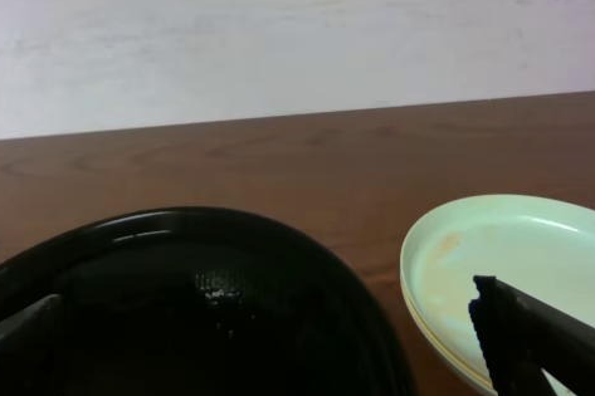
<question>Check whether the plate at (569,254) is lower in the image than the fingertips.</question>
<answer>no</answer>
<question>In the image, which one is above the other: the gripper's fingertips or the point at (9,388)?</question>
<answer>the gripper's fingertips</answer>
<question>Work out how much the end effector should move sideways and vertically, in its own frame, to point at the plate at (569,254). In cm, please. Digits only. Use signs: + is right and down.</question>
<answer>(23.0, 11.2)</answer>
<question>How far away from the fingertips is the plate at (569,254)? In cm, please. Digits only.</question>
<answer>31.3</answer>
